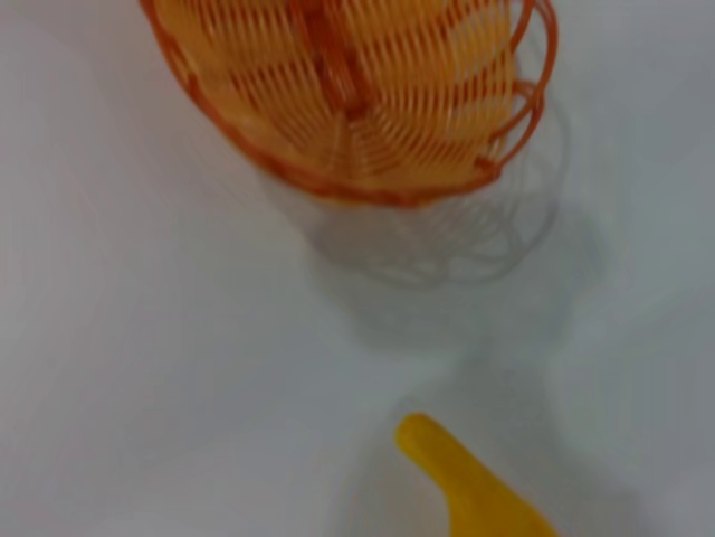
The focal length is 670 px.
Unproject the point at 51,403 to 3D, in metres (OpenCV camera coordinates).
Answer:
(-0.092, 0.039, 0.201)

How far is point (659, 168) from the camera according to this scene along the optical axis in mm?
251

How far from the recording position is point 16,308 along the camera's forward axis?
208 millimetres

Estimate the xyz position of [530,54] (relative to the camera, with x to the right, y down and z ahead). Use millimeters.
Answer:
(63, -82, 258)

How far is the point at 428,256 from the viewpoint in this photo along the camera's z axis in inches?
9.05

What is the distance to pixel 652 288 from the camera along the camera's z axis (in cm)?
23.7

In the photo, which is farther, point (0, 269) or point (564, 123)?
point (564, 123)

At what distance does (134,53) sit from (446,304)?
13.9 centimetres

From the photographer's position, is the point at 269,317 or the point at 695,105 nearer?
the point at 269,317

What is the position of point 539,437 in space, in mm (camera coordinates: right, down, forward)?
(56, 53, 217)

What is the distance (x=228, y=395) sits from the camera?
0.208 m

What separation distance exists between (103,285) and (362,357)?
0.277 ft

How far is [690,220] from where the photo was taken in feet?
0.808

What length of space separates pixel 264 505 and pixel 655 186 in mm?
175

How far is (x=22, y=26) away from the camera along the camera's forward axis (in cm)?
23.5

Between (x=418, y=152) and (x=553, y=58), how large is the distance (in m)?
0.075

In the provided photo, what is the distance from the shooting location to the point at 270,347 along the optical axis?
0.214 m

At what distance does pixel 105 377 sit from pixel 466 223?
0.417 feet

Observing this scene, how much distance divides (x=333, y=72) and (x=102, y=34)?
81 mm

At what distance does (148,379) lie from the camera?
0.207m
